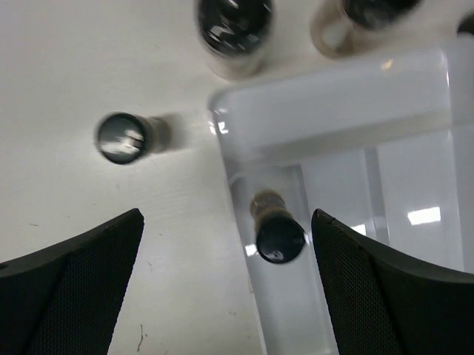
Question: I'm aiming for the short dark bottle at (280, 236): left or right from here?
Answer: Right.

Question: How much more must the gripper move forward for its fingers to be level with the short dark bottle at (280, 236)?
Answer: 0.033 m.

